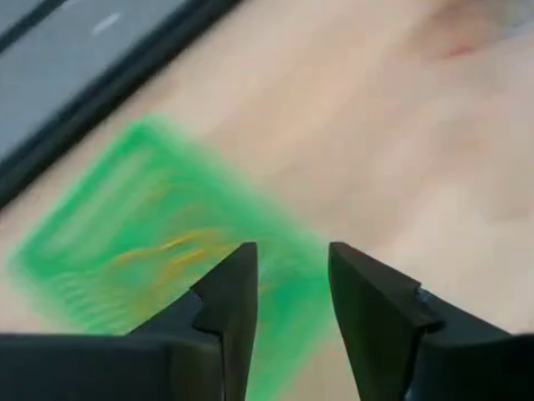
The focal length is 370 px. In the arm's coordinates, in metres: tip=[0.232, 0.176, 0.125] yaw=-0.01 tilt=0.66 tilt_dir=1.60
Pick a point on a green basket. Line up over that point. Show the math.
Green basket: pixel (156, 243)
Spot straight below the gripper: (284, 292)
Error right in the picture: about -0.084 m
Error up in the picture: about 0.032 m
Picture right, in the arm's axes = (cos(yaw), sin(yaw)) = (cos(-0.01), sin(-0.01)) = (1.000, -0.010)
Picture up, in the arm's axes = (-sin(yaw), cos(yaw)) = (0.010, 1.000)
Move = error right * picture right + error up * picture up = -0.084 * (1.000, -0.010) + 0.032 * (0.010, 1.000) = (-0.084, 0.033) m
Target = tip + move = (0.232, 0.176) + (-0.084, 0.033) = (0.148, 0.209) m
Length of the move = sqrt((-0.084)^2 + 0.033^2) = 0.090 m
Lined up before the move (within 0.02 m)? 0.090 >= 0.02, so no
